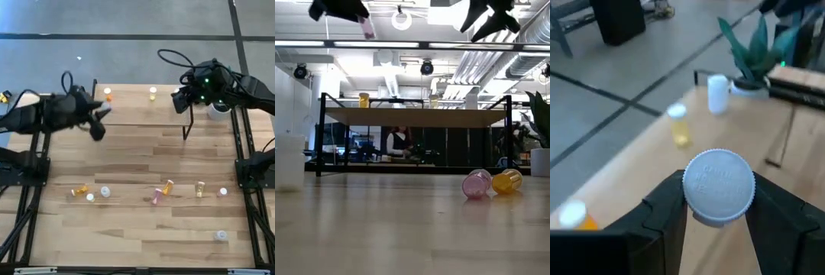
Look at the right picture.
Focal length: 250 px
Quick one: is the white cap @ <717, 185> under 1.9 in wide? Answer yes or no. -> Yes.
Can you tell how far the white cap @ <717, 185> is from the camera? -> It's about 3.5 in away.
